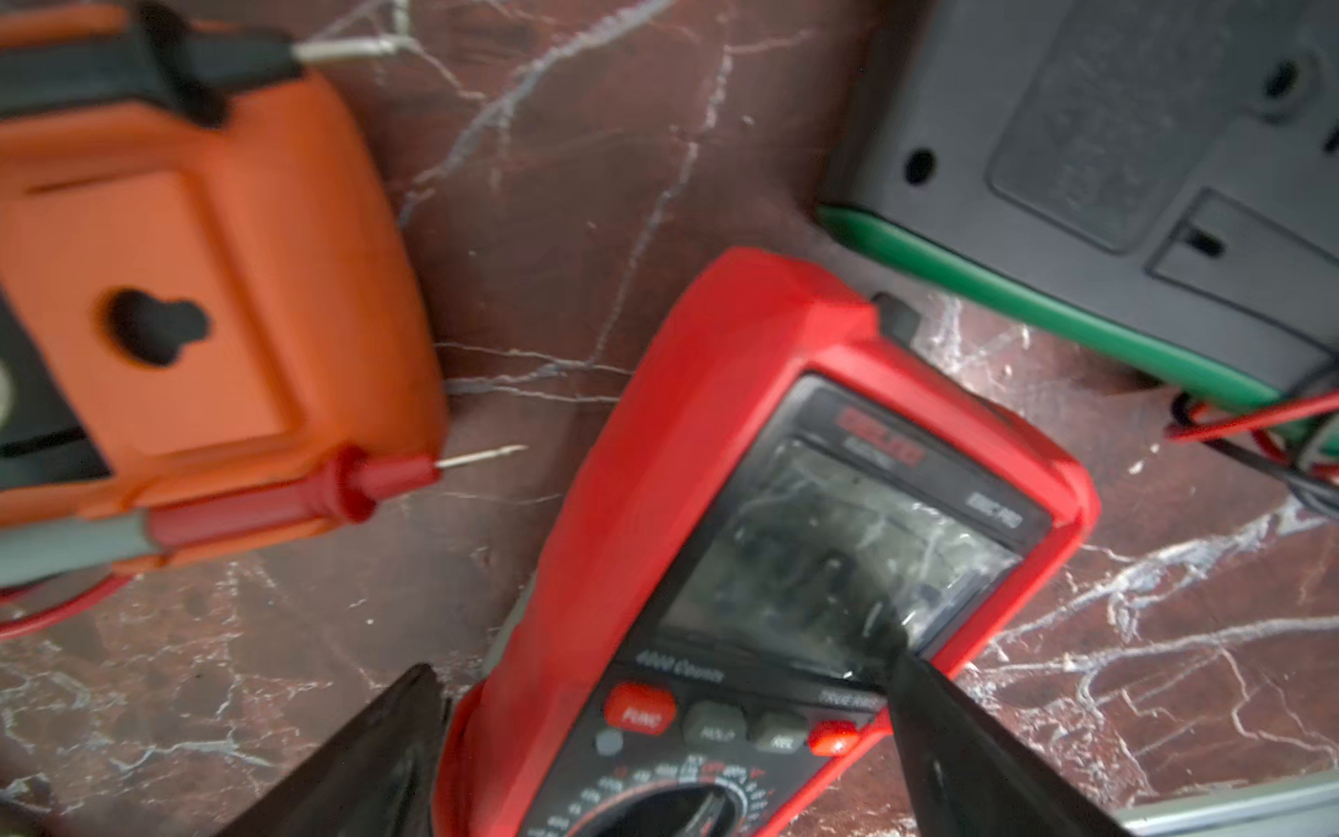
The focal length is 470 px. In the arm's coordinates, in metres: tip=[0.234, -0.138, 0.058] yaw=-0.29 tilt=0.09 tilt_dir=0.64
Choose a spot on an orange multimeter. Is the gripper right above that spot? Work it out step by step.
Orange multimeter: pixel (180, 304)
Spot straight below the gripper: (669, 681)
Gap right in the picture ≈ -0.076 m
Gap up in the picture ≈ 0.070 m
Picture right, in the arm's axes = (cos(yaw), sin(yaw)) = (cos(-0.29), sin(-0.29)) = (0.958, -0.286)
Picture up, in the arm's axes = (-sin(yaw), cos(yaw)) = (0.286, 0.958)
Move = gap right · picture right + gap up · picture up = -0.076 · (0.958, -0.286) + 0.070 · (0.286, 0.958) = (-0.053, 0.089) m
Target = tip + move = (0.234, -0.138) + (-0.053, 0.089) = (0.181, -0.049) m
Distance to move = √((-0.053)² + 0.089²) = 0.104 m
Lined up (within 0.02 m)? 0.104 ≥ 0.02, so no
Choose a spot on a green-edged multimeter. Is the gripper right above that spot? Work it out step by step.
Green-edged multimeter: pixel (1087, 181)
Spot straight below the gripper: (669, 681)
Gap right in the picture ≈ 0.071 m
Gap up in the picture ≈ 0.087 m
Picture right, in the arm's axes = (cos(yaw), sin(yaw)) = (cos(-0.29), sin(-0.29)) = (0.958, -0.286)
Picture up, in the arm's axes = (-sin(yaw), cos(yaw)) = (0.286, 0.958)
Move = gap right · picture right + gap up · picture up = 0.071 · (0.958, -0.286) + 0.087 · (0.286, 0.958) = (0.093, 0.063) m
Target = tip + move = (0.234, -0.138) + (0.093, 0.063) = (0.327, -0.075) m
Distance to move = √(0.093² + 0.063²) = 0.112 m
Lined up (within 0.02 m)? 0.112 ≥ 0.02, so no
